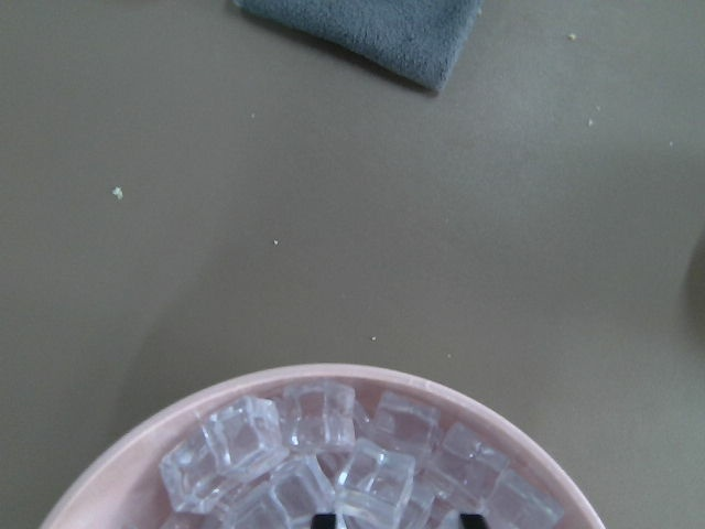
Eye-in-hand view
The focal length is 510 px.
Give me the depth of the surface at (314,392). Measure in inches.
7.5in
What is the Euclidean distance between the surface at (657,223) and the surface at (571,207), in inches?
1.9in
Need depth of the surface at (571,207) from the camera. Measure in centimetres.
27.3cm
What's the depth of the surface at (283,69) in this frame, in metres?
0.273m
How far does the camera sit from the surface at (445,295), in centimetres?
26.5cm
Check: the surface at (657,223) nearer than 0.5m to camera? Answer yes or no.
yes
